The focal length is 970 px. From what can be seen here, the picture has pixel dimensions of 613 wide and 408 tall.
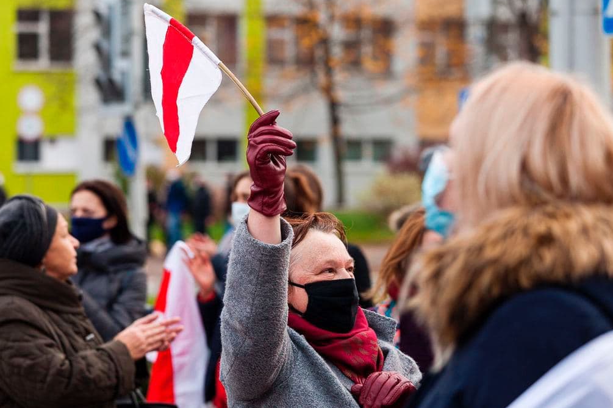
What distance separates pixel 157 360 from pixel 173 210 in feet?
52.8

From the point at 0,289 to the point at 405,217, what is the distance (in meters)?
2.40

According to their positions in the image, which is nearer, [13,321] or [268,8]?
[13,321]

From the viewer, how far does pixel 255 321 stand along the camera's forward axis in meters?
2.39

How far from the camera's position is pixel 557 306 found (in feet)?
5.44

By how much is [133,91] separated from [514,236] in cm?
1029

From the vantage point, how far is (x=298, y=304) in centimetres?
276

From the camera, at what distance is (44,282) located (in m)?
3.71

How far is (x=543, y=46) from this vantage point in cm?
1780

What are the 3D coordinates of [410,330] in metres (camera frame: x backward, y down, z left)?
(-3.94, 0.51, -0.42)

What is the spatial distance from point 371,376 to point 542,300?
3.33 feet

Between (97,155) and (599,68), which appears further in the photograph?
(97,155)

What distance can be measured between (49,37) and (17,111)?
2.90 metres

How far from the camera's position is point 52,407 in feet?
11.6

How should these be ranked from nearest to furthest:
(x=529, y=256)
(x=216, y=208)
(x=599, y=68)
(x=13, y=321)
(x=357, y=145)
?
(x=529, y=256), (x=13, y=321), (x=599, y=68), (x=216, y=208), (x=357, y=145)

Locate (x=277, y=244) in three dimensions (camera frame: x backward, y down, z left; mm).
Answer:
(-2383, 98, 70)

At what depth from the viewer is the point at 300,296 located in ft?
9.04

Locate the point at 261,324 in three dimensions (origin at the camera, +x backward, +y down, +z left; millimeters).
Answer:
(-2393, 295, 111)

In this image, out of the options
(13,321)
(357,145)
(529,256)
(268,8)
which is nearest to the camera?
(529,256)

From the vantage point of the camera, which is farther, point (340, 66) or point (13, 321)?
point (340, 66)

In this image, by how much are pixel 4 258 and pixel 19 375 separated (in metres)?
0.47

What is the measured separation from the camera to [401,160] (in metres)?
27.8

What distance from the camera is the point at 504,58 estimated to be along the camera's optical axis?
950 inches
